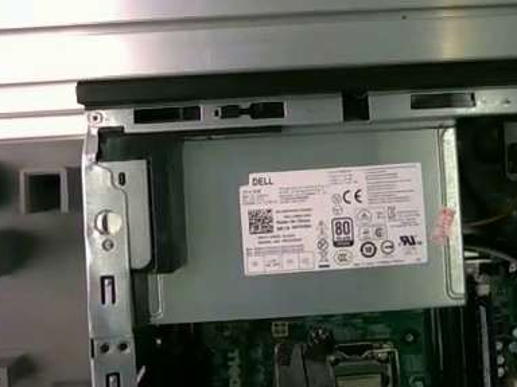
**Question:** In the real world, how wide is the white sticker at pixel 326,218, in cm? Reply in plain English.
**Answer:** From the image, the width of the white sticker at pixel 326,218 is estimated at 4.2 cm.

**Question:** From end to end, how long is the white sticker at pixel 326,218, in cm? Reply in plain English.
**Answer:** The overall length of the white sticker at pixel 326,218 works out to 7.7 cm.

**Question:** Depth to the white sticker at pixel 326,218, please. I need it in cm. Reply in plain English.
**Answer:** The photo places the white sticker at pixel 326,218 at a depth of 22.4 cm.

